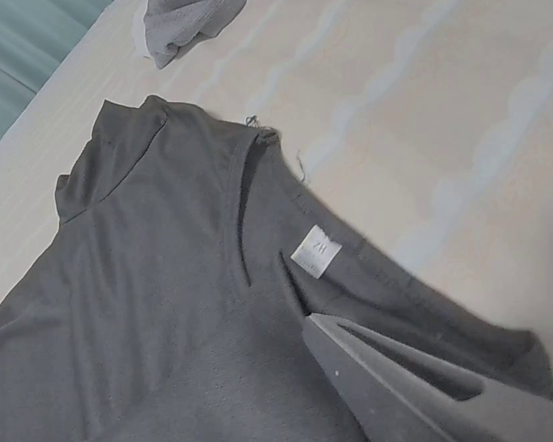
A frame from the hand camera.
<question>delta depth the spot at pixel (x=279, y=40) vs the spot at pixel (x=158, y=385)?</question>
<answer>8.4 cm</answer>
<question>I want to know how far the spot at pixel (x=31, y=158) is from the camera.</question>
<answer>59.1 cm</answer>
<question>How far off is the spot at pixel (x=279, y=40) from the spot at pixel (x=68, y=430)?</question>
<answer>33.6 cm</answer>
<question>Can you measure the spot at pixel (x=36, y=290) to the spot at pixel (x=37, y=277)?</question>
<answer>1.7 cm</answer>
<question>Assess if the spot at pixel (x=243, y=213) is at a larger distance from the camera than the spot at pixel (x=36, y=290). Write 1 for yes and 0 for no.</question>
<answer>0</answer>
